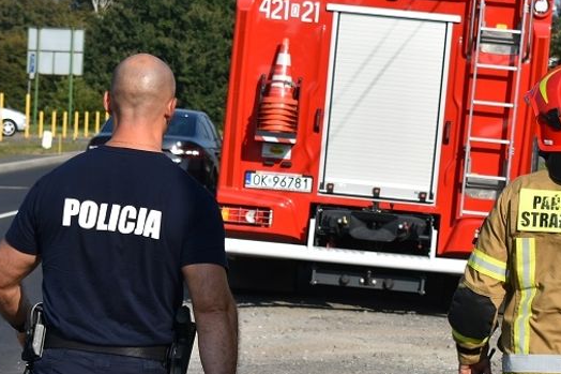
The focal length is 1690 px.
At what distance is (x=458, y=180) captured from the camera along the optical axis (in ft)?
45.7

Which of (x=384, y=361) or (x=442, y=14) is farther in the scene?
(x=442, y=14)

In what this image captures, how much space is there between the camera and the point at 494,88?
13.9 m

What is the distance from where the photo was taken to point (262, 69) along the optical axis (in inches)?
556

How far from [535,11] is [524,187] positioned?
9.22 metres

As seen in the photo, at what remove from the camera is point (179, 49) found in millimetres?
74445

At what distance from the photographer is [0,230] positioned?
21.3m

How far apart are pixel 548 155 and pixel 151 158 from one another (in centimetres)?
115

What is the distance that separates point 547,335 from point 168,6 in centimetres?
7198

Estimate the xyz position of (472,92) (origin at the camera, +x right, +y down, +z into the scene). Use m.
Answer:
(1.57, -0.77, 13.80)

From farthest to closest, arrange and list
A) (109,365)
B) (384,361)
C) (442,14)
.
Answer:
(442,14) → (384,361) → (109,365)

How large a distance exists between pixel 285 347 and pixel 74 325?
7.82m

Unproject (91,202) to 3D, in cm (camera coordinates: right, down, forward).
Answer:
(-50, 4, 450)

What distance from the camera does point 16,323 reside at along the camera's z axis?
4848mm

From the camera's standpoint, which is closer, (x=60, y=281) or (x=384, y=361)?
(x=60, y=281)

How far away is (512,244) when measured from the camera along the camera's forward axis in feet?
15.5

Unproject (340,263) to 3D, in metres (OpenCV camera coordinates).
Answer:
(0.50, 0.63, 14.09)

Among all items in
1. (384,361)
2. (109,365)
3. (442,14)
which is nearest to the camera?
(109,365)

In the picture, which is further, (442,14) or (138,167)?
(442,14)

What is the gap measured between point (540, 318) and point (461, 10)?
9488 mm

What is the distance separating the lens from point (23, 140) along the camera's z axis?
55.7 meters

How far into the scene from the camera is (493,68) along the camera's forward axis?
45.3 ft

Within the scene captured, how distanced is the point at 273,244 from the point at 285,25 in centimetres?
184
